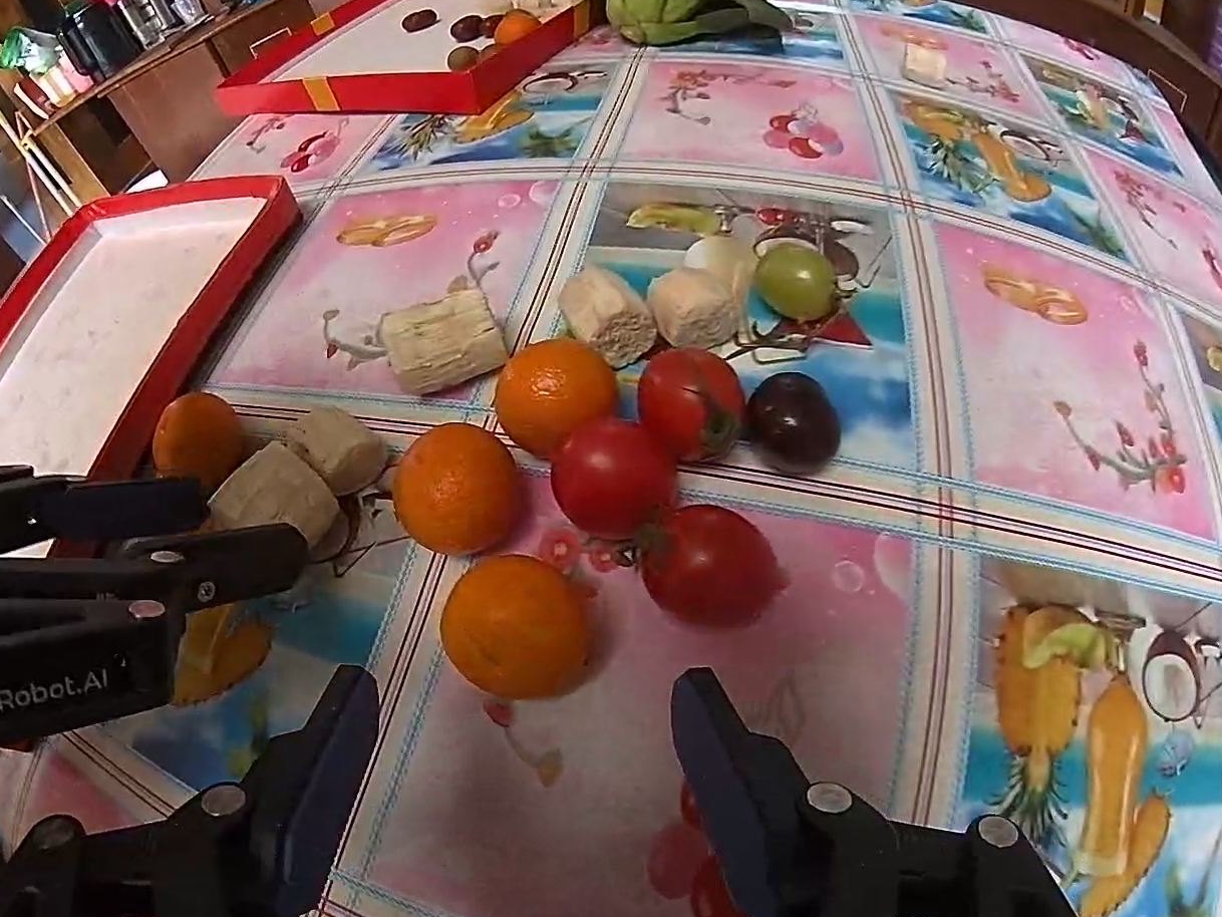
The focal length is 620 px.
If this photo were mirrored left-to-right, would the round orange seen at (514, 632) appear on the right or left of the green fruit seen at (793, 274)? Right
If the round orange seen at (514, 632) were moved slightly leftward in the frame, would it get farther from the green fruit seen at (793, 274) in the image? Yes
